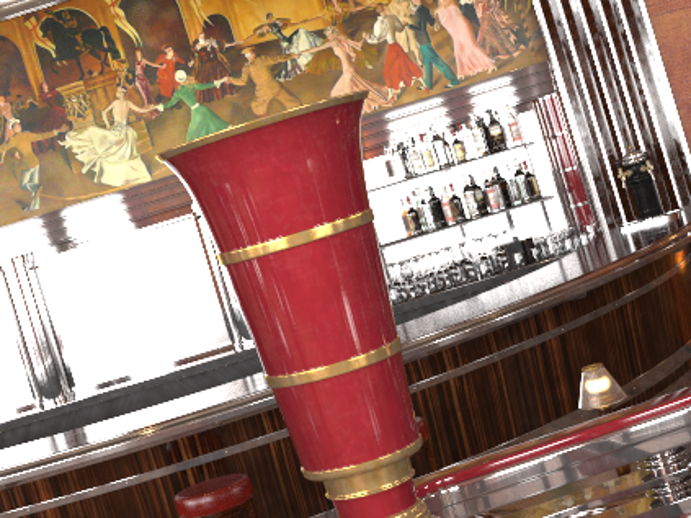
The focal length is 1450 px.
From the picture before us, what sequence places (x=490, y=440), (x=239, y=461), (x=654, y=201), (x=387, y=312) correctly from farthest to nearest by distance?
(x=654, y=201) → (x=490, y=440) → (x=239, y=461) → (x=387, y=312)

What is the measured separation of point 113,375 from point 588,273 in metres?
3.67

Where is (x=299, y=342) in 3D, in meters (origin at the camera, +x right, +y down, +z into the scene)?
(-0.08, 0.14, 2.44)

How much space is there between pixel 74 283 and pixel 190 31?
189cm

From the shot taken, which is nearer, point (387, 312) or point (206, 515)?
point (387, 312)

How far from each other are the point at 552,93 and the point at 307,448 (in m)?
7.60

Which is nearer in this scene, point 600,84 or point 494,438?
point 494,438

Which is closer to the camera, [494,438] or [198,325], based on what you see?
[494,438]

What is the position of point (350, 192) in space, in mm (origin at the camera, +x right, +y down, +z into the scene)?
(7, -113, 2454)

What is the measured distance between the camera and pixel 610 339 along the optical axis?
7969 mm

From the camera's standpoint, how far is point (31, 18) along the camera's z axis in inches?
376

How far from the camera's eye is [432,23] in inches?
384

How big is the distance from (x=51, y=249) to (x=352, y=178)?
7.62 metres

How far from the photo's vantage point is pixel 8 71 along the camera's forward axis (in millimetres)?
9553

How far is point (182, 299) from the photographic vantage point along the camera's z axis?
9902 millimetres

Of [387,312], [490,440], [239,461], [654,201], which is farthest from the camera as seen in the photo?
[654,201]

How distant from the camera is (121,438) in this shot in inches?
259

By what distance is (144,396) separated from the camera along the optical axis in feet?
31.1

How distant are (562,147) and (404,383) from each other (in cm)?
751

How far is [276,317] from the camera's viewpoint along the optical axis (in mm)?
2444

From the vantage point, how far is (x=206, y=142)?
237 centimetres

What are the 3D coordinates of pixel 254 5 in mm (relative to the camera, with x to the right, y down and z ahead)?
(-611, -1692, 9654)

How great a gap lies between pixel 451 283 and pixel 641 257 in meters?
2.06
